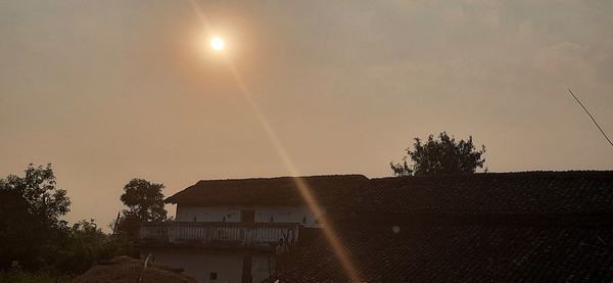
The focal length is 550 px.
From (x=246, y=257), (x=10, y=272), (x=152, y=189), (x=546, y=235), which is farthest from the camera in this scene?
(x=152, y=189)

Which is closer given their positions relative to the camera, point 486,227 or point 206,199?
point 486,227

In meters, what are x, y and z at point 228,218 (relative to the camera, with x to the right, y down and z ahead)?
(-4.99, 4.89, 35.31)

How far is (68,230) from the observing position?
50969 mm

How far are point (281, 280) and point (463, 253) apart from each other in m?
7.90

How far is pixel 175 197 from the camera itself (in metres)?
37.5

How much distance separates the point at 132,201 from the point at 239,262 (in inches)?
1409

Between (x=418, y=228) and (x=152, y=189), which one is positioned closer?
(x=418, y=228)

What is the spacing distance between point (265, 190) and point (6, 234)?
20515 millimetres

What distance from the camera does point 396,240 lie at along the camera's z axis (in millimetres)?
26125

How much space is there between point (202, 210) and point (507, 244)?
66.2 ft

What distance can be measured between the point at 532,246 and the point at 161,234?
65.1ft

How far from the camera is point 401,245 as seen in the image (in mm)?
25469

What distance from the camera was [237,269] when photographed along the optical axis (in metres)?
29.6

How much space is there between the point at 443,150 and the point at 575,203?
32.2 m

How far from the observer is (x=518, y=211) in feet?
82.9

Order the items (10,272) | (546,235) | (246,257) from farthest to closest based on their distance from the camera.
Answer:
(10,272)
(246,257)
(546,235)

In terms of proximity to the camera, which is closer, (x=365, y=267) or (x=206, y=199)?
(x=365, y=267)

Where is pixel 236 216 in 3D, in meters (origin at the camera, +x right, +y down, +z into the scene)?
(-4.44, 4.73, 35.09)

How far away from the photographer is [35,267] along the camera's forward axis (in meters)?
41.8

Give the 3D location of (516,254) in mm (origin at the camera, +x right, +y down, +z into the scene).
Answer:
(8399, 4537, 22141)

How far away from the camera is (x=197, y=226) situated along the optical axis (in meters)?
30.8

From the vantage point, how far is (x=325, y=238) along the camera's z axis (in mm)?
27953
